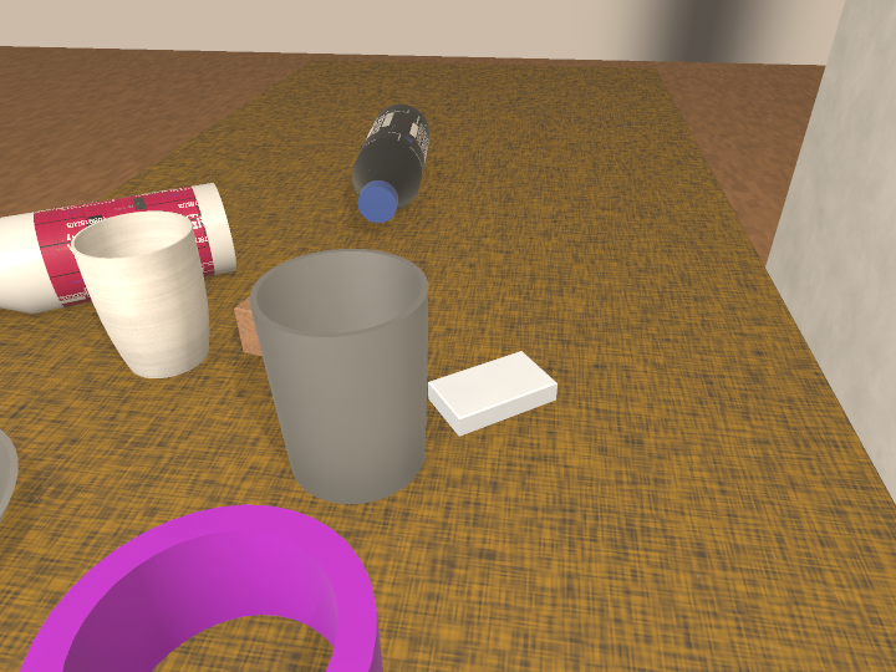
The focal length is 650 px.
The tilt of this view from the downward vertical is 56°.
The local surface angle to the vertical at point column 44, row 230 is 59°.
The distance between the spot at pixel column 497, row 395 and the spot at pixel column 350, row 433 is 0.095 m.
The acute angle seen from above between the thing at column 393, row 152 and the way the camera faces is 3°.
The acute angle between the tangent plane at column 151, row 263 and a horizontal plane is 90°.
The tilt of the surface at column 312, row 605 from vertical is 0°.
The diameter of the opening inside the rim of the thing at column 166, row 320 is 0.057 m.
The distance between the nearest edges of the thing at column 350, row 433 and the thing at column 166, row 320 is 0.082 m.
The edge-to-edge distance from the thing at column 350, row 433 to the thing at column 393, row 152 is 0.206 m.
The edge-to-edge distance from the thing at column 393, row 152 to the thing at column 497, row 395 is 0.190 m.
